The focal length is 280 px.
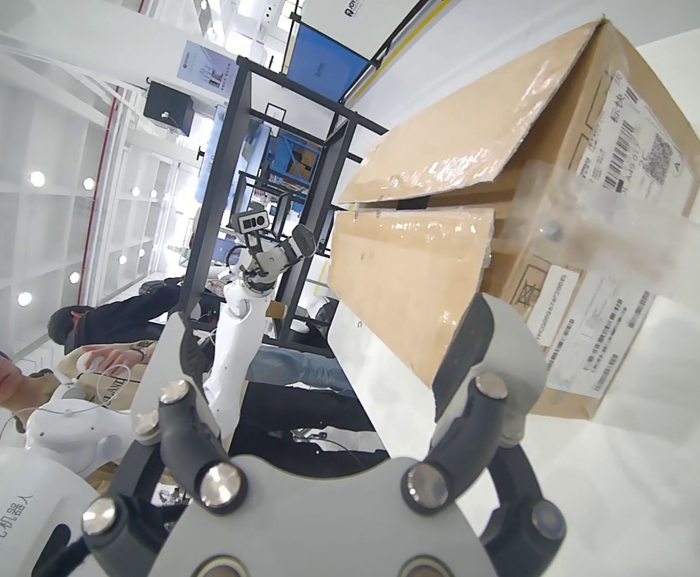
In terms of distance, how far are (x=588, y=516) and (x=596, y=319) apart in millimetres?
166

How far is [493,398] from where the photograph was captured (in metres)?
0.070

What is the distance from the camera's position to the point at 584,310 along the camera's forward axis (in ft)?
0.584

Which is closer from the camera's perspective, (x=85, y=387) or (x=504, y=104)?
(x=504, y=104)

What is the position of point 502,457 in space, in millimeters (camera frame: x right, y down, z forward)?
(41, 47, 76)

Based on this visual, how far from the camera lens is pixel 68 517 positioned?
0.885 ft

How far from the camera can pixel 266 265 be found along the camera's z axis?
50.7 cm

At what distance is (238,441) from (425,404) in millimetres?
752

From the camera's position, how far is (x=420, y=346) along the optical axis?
0.201 metres

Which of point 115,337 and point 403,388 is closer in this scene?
point 403,388

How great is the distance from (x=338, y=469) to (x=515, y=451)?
1.112 m

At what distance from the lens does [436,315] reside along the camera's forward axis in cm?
18.5

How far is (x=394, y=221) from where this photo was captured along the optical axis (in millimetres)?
246

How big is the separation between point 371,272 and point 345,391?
3.258 ft

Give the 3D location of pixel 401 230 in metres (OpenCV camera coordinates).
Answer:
(0.041, -0.044, 0.234)

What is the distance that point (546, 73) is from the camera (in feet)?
0.480

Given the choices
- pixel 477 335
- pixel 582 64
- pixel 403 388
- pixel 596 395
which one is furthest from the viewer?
pixel 403 388
